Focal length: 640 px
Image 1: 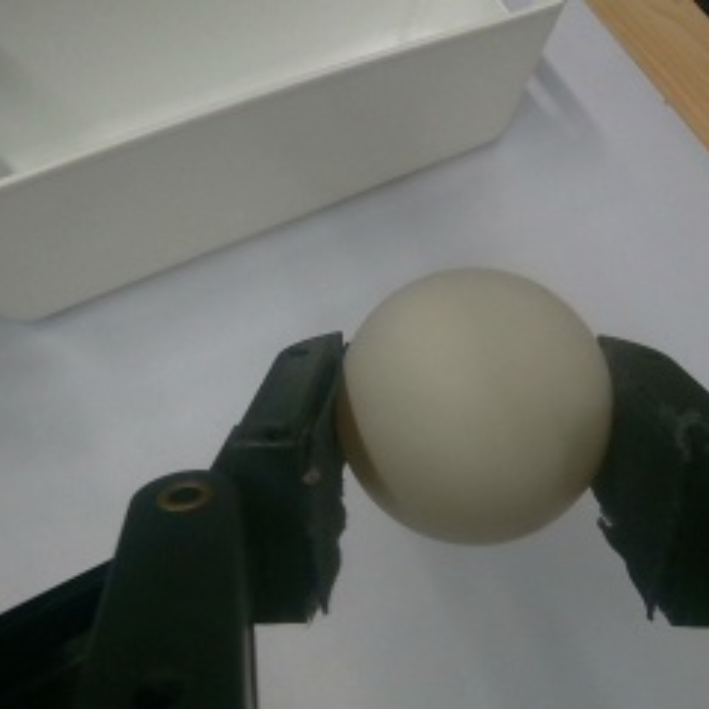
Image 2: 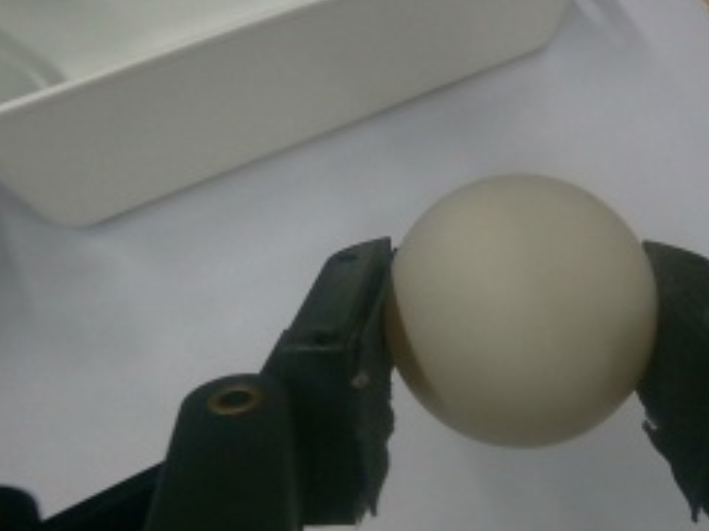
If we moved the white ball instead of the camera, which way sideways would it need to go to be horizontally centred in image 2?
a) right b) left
b) left
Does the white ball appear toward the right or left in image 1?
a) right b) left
a) right
